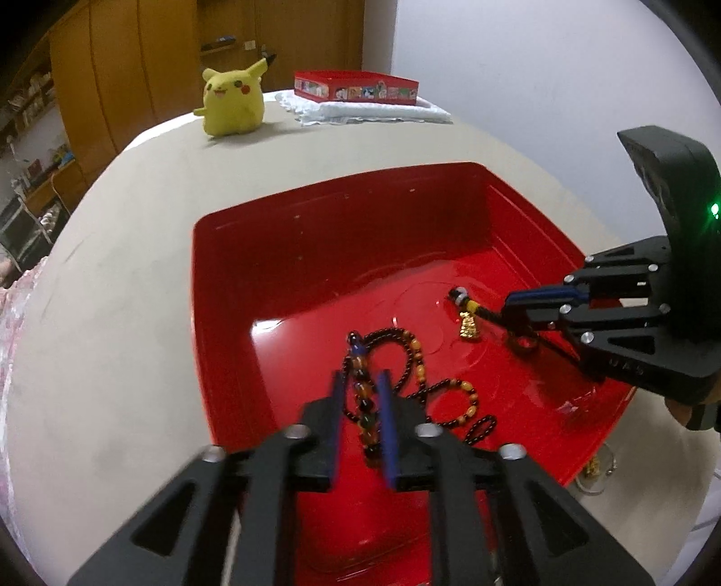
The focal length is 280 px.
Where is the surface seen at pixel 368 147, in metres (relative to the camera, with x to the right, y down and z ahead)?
(0.013, -0.247, 0.378)

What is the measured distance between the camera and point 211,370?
113mm

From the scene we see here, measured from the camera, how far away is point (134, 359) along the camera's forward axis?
0.164m

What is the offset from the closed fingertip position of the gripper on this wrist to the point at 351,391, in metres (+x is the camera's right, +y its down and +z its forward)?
(-0.005, 0.018, 0.035)

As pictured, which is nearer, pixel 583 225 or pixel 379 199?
pixel 379 199

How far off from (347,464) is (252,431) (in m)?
0.057

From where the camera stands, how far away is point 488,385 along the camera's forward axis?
0.170 m

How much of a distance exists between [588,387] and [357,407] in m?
0.192

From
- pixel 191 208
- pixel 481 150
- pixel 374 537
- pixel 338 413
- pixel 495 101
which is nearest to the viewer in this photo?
pixel 338 413

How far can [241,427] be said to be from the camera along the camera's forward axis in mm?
119

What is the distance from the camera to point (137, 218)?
0.887 ft

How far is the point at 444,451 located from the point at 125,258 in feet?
1.140

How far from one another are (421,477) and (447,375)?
122mm

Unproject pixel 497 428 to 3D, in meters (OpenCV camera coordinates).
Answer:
(0.090, 0.079, 0.152)

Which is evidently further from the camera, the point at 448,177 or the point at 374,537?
the point at 448,177

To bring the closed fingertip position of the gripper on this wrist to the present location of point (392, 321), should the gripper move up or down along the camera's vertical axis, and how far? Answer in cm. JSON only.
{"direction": "up", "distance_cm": 2.4}

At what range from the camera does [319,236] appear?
0.212 meters

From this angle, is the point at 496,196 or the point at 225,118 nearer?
the point at 496,196

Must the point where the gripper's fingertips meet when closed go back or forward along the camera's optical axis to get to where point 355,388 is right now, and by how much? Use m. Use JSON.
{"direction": "forward", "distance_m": 0.031}

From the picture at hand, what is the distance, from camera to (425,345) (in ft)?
0.613

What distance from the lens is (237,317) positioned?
184 millimetres

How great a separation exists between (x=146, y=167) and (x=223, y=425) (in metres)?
0.565

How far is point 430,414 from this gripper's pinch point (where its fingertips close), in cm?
6.1

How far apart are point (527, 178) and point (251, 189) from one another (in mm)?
436

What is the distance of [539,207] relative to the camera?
12.62 inches

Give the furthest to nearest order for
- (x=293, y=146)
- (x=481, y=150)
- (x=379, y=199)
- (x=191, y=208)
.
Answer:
(x=481, y=150)
(x=293, y=146)
(x=191, y=208)
(x=379, y=199)

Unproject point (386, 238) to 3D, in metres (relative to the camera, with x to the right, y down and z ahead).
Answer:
(0.023, -0.060, 0.236)
